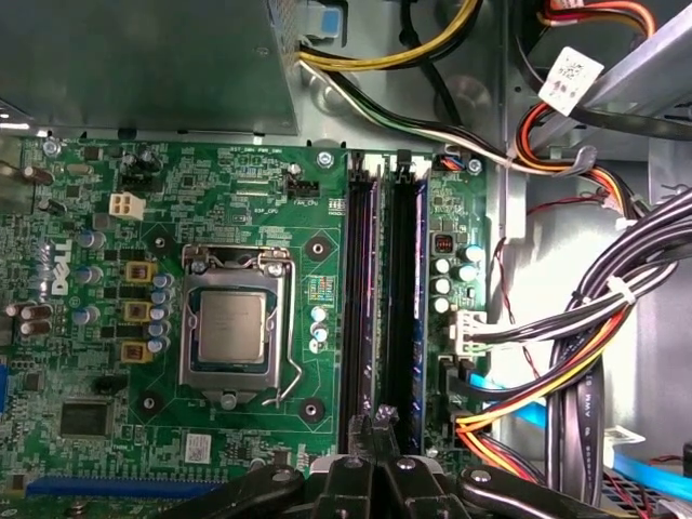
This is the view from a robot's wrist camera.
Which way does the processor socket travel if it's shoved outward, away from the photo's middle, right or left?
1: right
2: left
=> 2
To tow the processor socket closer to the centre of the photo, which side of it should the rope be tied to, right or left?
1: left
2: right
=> 2
